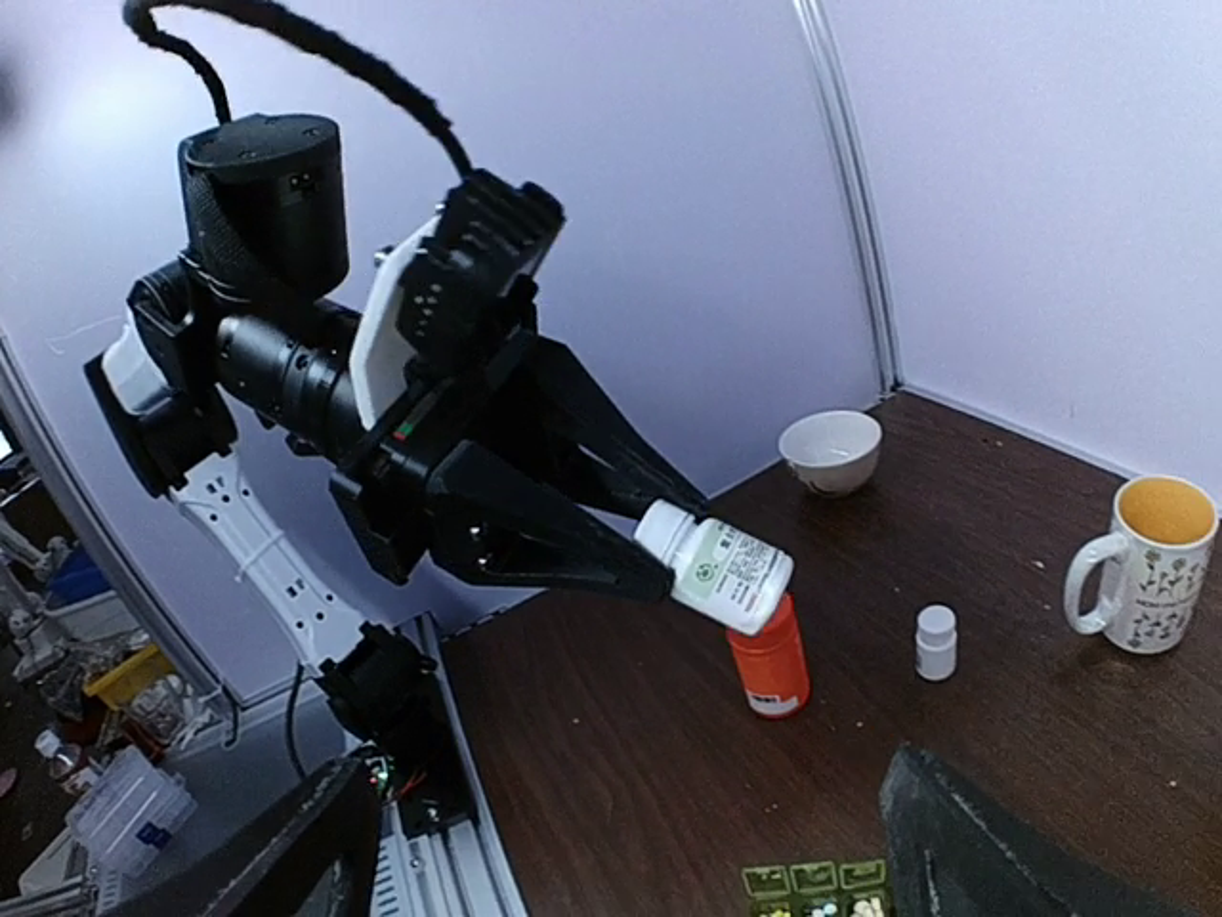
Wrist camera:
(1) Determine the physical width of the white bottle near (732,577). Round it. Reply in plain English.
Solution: From the image, the width of the white bottle near (732,577) is estimated at 1 inch.
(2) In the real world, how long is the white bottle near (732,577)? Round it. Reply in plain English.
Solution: The object referred to as the white bottle near (732,577) is roughly 2 inches long.
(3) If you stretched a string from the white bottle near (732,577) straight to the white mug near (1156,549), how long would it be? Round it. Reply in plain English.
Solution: The segment joining the white bottle near (732,577) and the white mug near (1156,549) has a length of 14 inches.
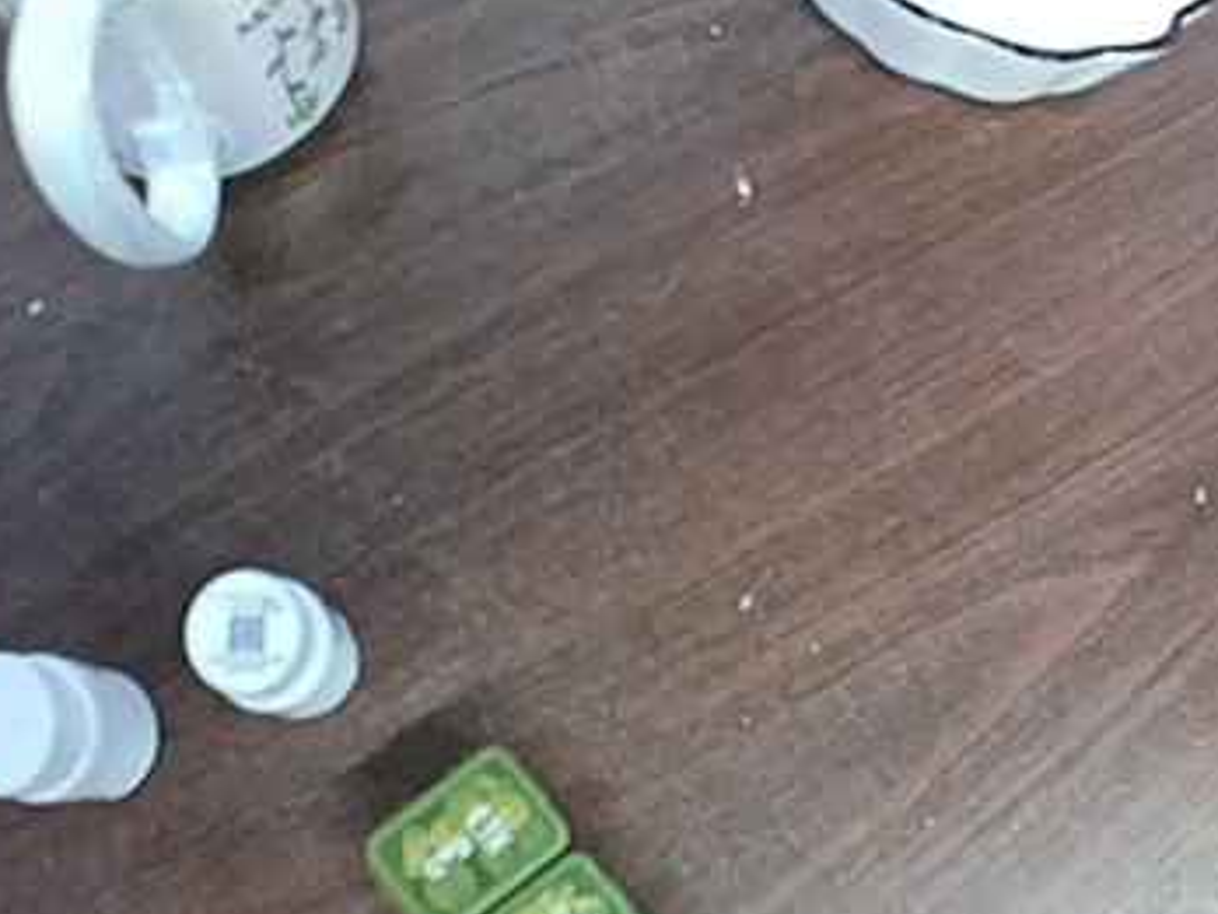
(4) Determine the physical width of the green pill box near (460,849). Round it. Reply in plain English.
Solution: From the image, the width of the green pill box near (460,849) is estimated at 1 inch.
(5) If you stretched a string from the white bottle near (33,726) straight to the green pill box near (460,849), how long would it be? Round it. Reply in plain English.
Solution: The segment joining the white bottle near (33,726) and the green pill box near (460,849) has a length of 4 inches.
